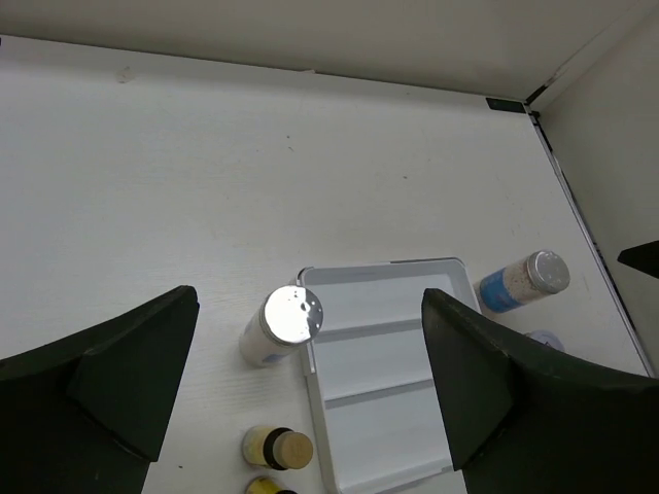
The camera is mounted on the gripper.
Question: How far does the camera sit from the white tray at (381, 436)? I need it in m. Roughly is fine. Number only.
Answer: 0.51

Question: Is the white tray on the gripper's right or left side?
Answer: right

